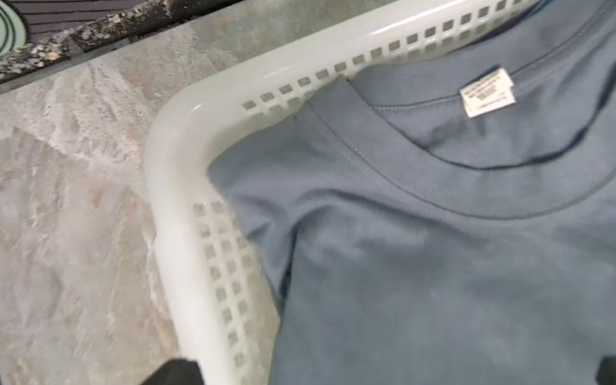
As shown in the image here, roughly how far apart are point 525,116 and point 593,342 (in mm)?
114

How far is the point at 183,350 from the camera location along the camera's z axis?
0.219 meters

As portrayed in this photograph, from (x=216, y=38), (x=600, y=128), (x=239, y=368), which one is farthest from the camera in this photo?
(x=216, y=38)

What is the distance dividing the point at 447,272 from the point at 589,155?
9.4 centimetres

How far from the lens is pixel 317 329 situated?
0.215 m

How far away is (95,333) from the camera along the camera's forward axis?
349 mm

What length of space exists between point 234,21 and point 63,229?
190mm

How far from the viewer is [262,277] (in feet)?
0.858

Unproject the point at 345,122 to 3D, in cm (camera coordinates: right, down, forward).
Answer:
(2.1, -3.5, 21.6)

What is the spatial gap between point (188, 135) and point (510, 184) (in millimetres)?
168

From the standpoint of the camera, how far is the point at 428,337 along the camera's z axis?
0.660 ft

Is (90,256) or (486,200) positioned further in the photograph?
(90,256)

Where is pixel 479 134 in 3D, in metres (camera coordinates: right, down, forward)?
(0.092, -0.029, 0.207)

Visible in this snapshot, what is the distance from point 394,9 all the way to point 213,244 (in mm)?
147

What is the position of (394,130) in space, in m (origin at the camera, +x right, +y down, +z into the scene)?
(0.046, -0.030, 0.212)

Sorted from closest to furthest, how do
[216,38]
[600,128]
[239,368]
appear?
[600,128]
[239,368]
[216,38]

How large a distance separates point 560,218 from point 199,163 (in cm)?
19.3

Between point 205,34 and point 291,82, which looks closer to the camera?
point 291,82

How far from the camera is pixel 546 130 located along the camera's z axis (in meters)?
0.194

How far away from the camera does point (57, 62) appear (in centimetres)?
37.1

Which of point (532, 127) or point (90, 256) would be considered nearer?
point (532, 127)

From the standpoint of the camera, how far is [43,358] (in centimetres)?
35.7

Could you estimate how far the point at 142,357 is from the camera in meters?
0.339
